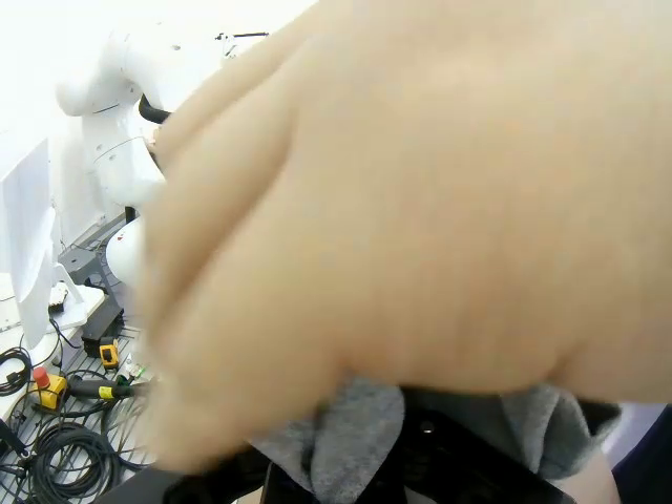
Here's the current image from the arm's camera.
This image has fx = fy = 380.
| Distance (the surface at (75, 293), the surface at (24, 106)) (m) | 2.05 |
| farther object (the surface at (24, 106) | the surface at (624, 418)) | surface at (24, 106) |
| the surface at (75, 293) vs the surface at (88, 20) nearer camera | surface at (75, 293) |
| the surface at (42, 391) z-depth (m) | 0.63 |
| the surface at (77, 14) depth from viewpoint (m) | 1.96 |
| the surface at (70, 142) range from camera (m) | 2.42 |
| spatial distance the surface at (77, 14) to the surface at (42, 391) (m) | 2.89 |
